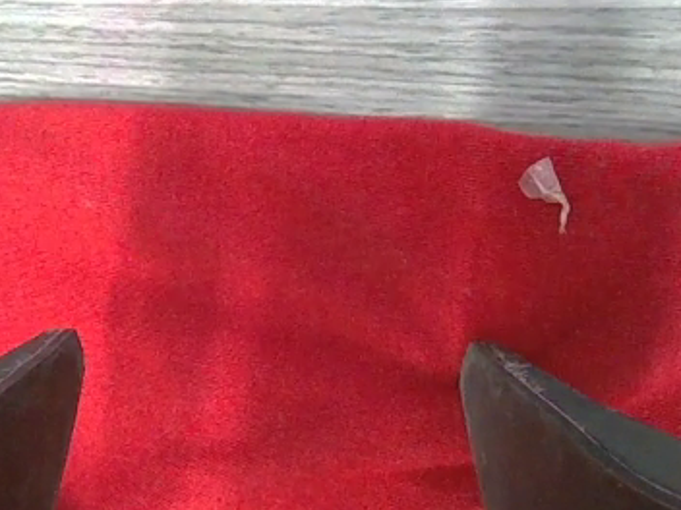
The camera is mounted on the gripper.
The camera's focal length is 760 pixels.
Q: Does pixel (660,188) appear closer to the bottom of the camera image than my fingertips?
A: no
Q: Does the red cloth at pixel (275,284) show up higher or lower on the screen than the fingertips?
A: higher
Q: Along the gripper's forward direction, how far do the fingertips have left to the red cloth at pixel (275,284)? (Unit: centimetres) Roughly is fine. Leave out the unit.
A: 2
